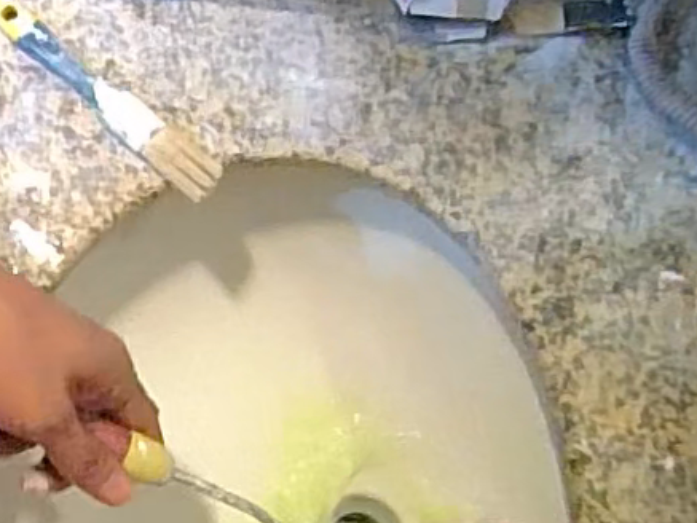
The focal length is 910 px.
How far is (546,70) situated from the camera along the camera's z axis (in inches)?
22.22

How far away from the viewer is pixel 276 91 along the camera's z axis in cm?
53.4

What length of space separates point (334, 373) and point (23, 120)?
0.867 feet

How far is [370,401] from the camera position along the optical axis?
2.035 feet

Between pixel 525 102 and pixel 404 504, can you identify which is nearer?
pixel 525 102

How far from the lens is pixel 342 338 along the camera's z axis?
24.19 inches

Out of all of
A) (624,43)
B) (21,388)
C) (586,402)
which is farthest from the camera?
(624,43)

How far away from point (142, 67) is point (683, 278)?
33.2 centimetres

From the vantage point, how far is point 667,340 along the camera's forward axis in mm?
534

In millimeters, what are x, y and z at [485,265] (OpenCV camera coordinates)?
(77, 2, 537)

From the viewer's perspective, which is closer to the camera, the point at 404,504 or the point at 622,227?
the point at 622,227

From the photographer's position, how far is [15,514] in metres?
0.52

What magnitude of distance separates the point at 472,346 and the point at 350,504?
13.7cm

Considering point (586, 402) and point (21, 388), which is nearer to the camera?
point (21, 388)

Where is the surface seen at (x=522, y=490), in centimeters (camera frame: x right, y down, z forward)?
(10.9, 14.6, 60.4)

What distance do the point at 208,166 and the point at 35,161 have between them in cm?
9.9

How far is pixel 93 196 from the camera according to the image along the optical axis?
503 mm

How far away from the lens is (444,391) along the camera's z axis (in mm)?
610

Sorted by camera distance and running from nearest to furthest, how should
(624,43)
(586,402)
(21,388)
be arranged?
(21,388) → (586,402) → (624,43)

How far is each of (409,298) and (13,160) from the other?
0.26 meters

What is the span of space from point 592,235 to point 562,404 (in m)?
0.10

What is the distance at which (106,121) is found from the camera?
19.84 inches

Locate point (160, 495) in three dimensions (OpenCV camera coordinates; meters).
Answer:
(-0.121, 0.150, 0.572)
